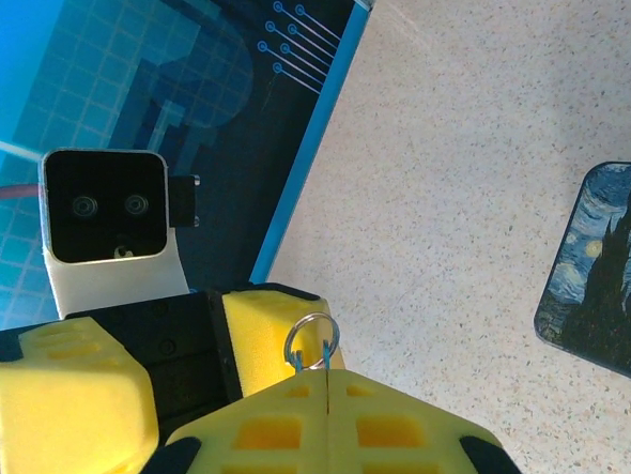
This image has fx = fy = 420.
Give the depth of the box @ (620, 285) relative to the camera. In m, please. Reply in plain English.
The camera is 0.248 m from the box @ (620, 285).
If I'm looking through this camera, how far away is point (514, 211)? In m, please. Reply in plain English.
I'd say 0.399 m.
Could you work out the distance between point (76, 331) and point (304, 104)? In m, please. Reply in plain English.
Somewhere around 0.724 m.
Distance from camera: which is greater, point (214, 436) or point (304, 104)? Reply in plain English.
Point (304, 104), by depth.
